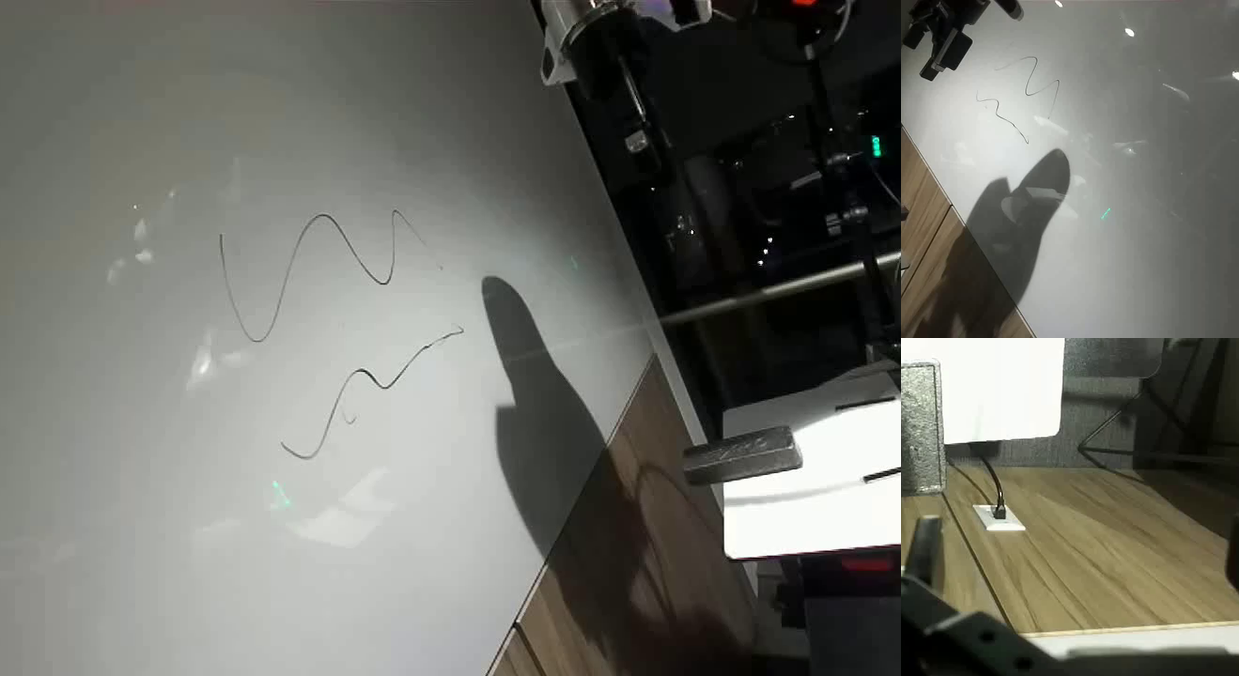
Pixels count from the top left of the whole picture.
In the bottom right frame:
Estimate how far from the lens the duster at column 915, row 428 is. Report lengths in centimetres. Roughly 45.2 centimetres.
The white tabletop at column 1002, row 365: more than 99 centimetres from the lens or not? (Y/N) N.
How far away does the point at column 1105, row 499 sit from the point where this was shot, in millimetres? The point at column 1105, row 499 sits about 1397 millimetres away.
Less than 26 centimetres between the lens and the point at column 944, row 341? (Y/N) N.
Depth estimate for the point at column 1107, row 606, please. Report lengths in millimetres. 854 millimetres from the camera.
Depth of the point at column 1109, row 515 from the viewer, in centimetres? The depth is 127.6 centimetres.
